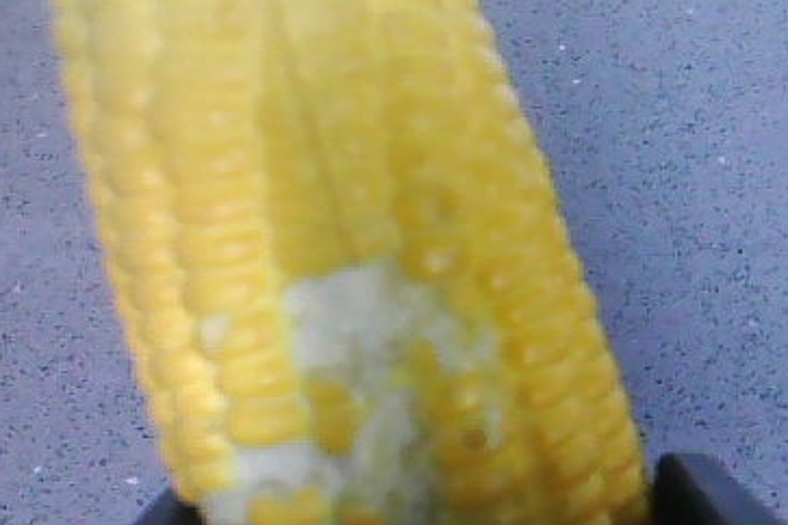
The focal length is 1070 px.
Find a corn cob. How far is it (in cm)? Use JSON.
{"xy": [372, 359], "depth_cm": 9.3}
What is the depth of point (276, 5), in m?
0.09
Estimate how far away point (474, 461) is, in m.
0.10
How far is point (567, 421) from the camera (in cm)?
9.9
